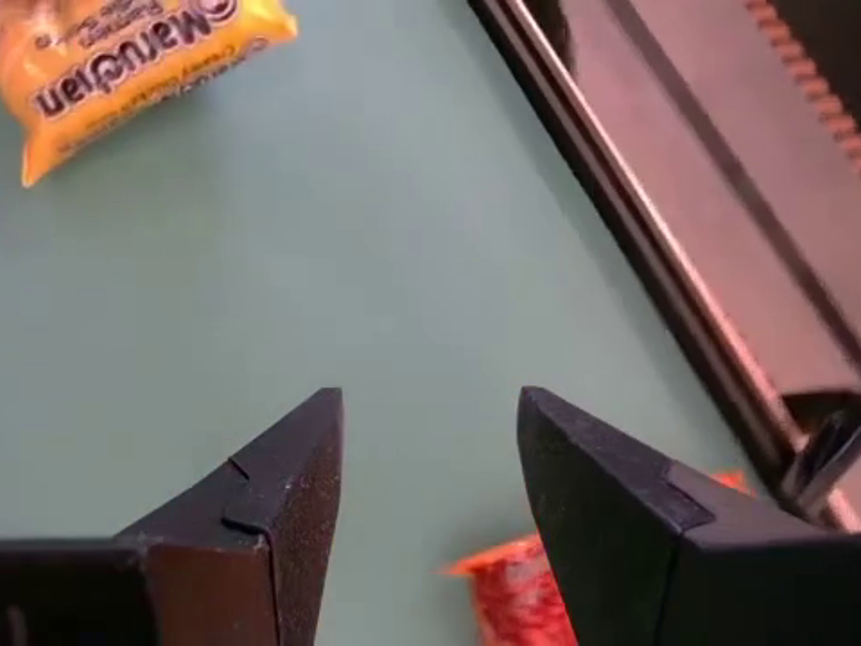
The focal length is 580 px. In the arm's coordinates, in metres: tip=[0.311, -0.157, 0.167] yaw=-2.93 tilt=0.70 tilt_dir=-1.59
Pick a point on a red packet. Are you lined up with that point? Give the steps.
Red packet: at (508, 584)
Going straight down, the gripper lands at: (345, 478)
Error right in the picture ≈ 0.069 m
Error up in the picture ≈ -0.046 m
Picture right, in the arm's axes = (cos(yaw), sin(yaw)) = (cos(-2.93), sin(-2.93)) = (-0.978, -0.210)
Picture up, in the arm's axes = (-sin(yaw), cos(yaw)) = (0.210, -0.978)
Move = error right × picture right + error up × picture up = 0.069 × (-0.978, -0.210) + (-0.046) × (0.210, -0.978) = (-0.077, 0.030) m
New position = tip + move = (0.311, -0.157) + (-0.077, 0.030) = (0.234, -0.127) m
Length of the move = √((-0.077)² + 0.030²) = 0.083 m
Lined up (within 0.02 m)? 0.083 ≥ 0.02, so no
